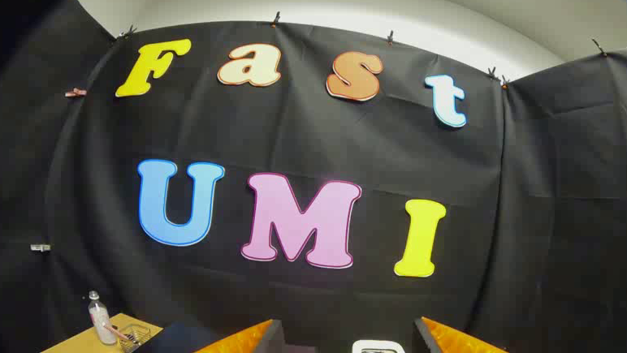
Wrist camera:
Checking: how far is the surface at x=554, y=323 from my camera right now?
about 46.4 cm
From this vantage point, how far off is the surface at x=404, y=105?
about 90.0 cm
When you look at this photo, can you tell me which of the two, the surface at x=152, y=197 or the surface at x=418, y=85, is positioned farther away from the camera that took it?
the surface at x=418, y=85
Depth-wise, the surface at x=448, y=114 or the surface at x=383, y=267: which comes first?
the surface at x=383, y=267
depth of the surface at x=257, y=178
about 81.4 cm
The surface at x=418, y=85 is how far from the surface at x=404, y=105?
about 13.7 cm
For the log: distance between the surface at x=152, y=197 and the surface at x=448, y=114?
about 111.2 cm
